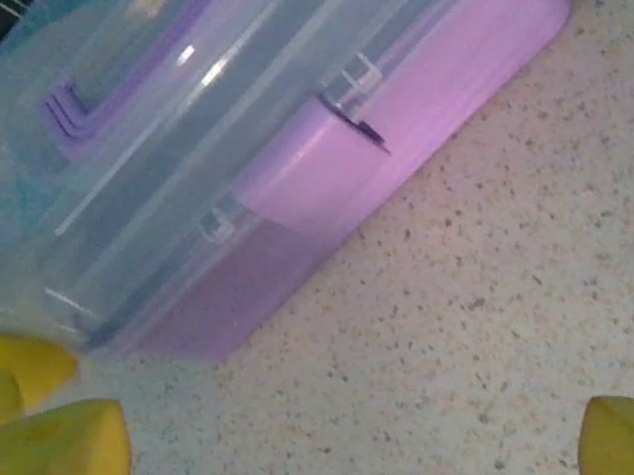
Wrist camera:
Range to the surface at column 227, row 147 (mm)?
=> Somewhere near 232 millimeters.
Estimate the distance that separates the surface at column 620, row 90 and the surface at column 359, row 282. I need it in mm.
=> approx 138 millimeters
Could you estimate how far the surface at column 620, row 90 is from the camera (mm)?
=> Around 243 millimeters.
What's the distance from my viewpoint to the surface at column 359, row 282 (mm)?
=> Roughly 293 millimeters from the viewpoint.
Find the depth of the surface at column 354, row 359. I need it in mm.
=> Estimated at 283 millimeters.
